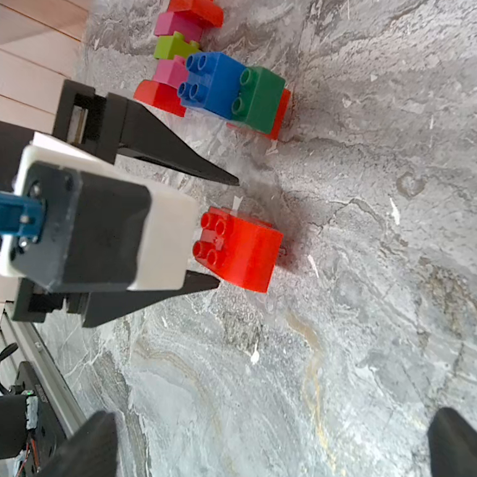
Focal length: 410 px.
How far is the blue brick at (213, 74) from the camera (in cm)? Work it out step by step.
Physical size ≈ 3.2 cm
Endpoints: (204, 109), (219, 52)
Size in the image = sqrt((219 - 204)^2 + (109 - 52)^2) = 59 px
Depth = focal length * physical size / size in the image = 410 * 3.2 / 59 = 22.2 cm
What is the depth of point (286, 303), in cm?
24.3
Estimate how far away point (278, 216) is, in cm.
26.2
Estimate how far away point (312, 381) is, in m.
0.218
